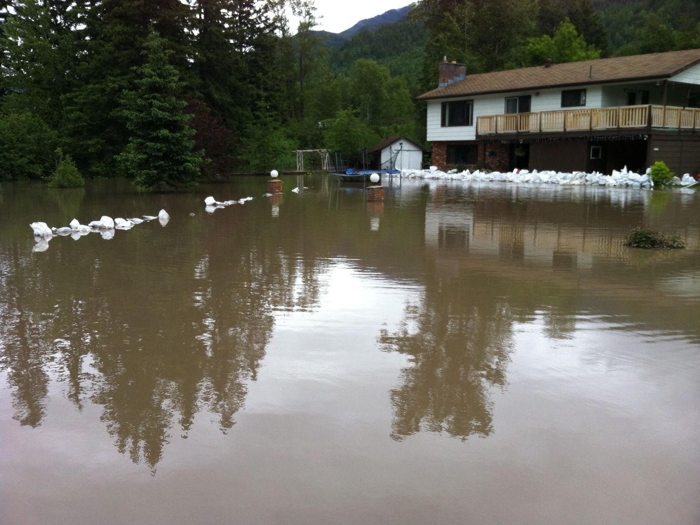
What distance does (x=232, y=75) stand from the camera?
47.5 metres

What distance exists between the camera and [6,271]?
10107 mm

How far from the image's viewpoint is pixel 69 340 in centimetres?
664

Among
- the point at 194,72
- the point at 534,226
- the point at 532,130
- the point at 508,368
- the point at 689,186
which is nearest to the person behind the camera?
the point at 508,368

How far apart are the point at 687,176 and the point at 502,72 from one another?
53.1 feet

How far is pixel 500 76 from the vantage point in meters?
40.0

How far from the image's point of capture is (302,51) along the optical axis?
70185 millimetres

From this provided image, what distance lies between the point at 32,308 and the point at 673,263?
29.4ft

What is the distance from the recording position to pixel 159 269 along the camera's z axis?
10.2 m

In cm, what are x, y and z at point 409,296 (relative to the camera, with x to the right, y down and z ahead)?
(74, 43, 841)

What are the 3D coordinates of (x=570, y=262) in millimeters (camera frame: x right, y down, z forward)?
(3436, -4, 10548)

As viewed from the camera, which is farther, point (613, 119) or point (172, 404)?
point (613, 119)

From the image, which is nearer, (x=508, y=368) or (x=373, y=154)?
(x=508, y=368)

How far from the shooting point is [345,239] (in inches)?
527

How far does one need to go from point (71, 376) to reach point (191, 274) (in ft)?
14.0

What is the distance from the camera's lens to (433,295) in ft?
27.7

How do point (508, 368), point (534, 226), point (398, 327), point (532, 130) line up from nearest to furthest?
point (508, 368), point (398, 327), point (534, 226), point (532, 130)

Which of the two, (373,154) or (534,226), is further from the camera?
(373,154)

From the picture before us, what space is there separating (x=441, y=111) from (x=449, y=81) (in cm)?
232

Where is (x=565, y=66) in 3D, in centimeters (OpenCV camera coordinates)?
(1199, -1086, 3763)

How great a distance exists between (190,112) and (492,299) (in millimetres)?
27955

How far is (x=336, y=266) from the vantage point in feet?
34.3

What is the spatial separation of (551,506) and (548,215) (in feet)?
47.2
